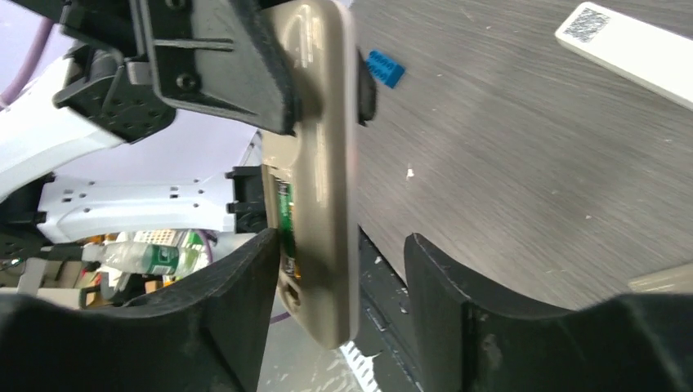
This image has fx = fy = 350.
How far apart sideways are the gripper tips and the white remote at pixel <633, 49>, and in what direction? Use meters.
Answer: 0.23 m right
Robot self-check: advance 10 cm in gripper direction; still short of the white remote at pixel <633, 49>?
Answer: Yes
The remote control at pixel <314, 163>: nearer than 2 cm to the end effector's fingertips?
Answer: No
